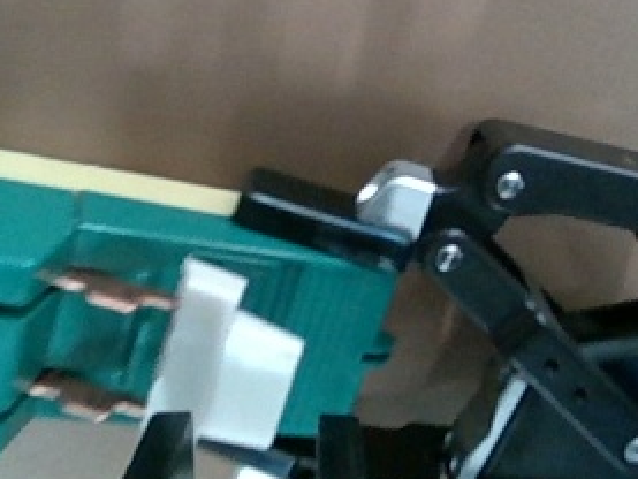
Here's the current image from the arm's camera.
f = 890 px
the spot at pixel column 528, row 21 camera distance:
20.1 cm
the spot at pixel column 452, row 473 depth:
20.1 cm
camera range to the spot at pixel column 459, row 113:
20.7 cm
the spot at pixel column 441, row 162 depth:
21.0 cm
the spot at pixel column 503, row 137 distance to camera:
17.5 cm
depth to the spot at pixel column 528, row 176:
17.2 cm
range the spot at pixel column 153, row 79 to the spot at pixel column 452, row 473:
10.7 cm
